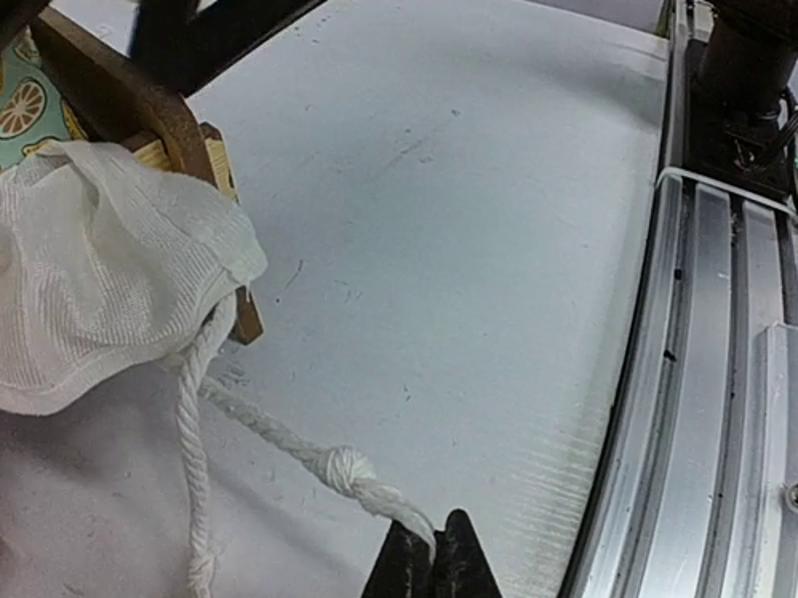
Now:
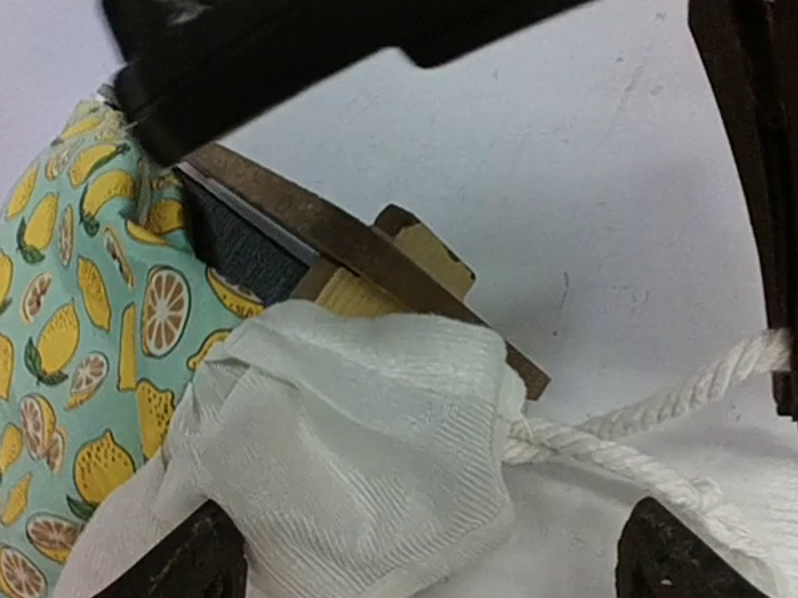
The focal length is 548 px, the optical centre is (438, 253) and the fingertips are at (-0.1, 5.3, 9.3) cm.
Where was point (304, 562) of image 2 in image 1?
[42, 320]
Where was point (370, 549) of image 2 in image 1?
[94, 326]
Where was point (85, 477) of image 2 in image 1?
out of view
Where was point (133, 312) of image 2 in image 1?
out of view
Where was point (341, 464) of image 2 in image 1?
[95, 257]
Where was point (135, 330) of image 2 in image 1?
out of view
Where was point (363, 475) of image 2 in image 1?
[108, 271]
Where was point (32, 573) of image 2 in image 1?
out of view
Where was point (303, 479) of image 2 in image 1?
[71, 250]
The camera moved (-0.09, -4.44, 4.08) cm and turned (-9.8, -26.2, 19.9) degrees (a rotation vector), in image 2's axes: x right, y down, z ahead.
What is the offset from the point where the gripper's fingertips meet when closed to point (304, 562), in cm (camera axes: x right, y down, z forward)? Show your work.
Same point in image 1: (42, 320)
Lens distortion: significant, but it mostly cancels in the depth
Without the rotation = (42, 320) rotated by (9.8, 26.2, -19.9) degrees = (366, 291)
Shift in y = 291 - 562 = -271 px
Pixels from centre = 291 - 253 = 38 px
Depth = (focal length * move down - pixels from centre * move ahead) / shift = (548 * (-4.44) - 38 * 4.08) / (-271) = (-2433.12 - 155.04) / (-271) = -2588.16 / (-271) = 9.6 cm
Right of the camera ~ -2.7 cm
Down from the camera ~ 6.3 cm
Offset = (right, down, depth) - fingertips = (-2.7, 6.3, 9.6) - (-0.1, 5.3, 9.3) = (-2.6, 1.0, 0.3) cm
Is that point where the fingertips would close? maybe
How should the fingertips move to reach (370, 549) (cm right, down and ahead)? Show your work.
Same point in image 1: (94, 326)
Lens distortion: significant, but it mostly cancels in the depth
Without the rotation = (94, 326) rotated by (9.8, 26.2, -19.9) degrees = (402, 284)
Shift in y = 284 - 549 = -265 px
Pixels from centre = 284 - 253 = 31 px
Depth = (focal length * move down - pixels from centre * move ahead) / shift = (548 * (-4.44) - 31 * 4.08) / (-265) = (-2433.12 - 126.48) / (-265) = -2559.6 / (-265) = 9.7 cm
Right of the camera ~ -1.3 cm
Down from the camera ~ 5.8 cm
Offset = (right, down, depth) - fingertips = (-1.3, 5.8, 9.7) - (-0.1, 5.3, 9.3) = (-1.2, 0.5, 0.4) cm
Is that point where the fingertips would close? yes
